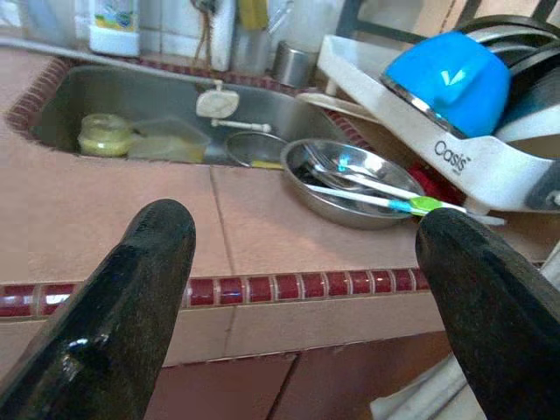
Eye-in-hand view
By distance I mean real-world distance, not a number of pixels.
The point at <65, 167> lies at a distance from the point at <164, 148> of about 31.7 centimetres.
Between the point at <122, 203> and the shiny round steel bowl located at <351, 179>, the greater distance from the camera belongs to the shiny round steel bowl located at <351, 179>.
Seen from the camera, the point at <433, 185> lies at a depth of 36.5 centimetres.
